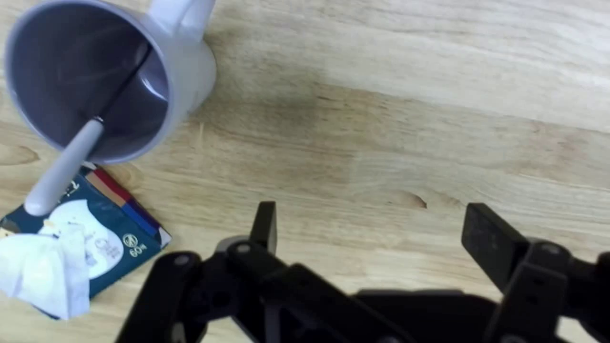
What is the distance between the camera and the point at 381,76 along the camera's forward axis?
0.30 meters

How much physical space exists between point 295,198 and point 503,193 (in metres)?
0.20

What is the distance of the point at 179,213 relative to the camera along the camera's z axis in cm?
34.9

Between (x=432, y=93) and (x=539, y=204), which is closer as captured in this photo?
(x=432, y=93)

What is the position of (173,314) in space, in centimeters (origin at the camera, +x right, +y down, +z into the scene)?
(-3.3, 3.5, 8.6)

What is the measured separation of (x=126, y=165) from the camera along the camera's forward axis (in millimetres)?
330

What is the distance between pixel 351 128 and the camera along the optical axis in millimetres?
316

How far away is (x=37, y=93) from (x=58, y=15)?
1.75 inches

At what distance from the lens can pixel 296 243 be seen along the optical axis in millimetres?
361

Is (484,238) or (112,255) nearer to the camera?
(484,238)

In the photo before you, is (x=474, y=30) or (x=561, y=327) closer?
(x=474, y=30)

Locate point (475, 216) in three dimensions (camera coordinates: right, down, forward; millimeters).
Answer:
(72, 18, 149)

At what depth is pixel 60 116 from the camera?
0.20 meters

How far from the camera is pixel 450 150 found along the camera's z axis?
32.4 centimetres

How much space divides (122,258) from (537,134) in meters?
0.41

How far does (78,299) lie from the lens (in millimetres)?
352

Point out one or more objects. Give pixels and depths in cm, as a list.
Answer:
- crumpled white tissue [54, 272]: 33.4 cm
- spoon [86, 137]: 19.2 cm
- dark green box [119, 214]: 32.1 cm

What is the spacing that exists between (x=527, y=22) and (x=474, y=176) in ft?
0.45
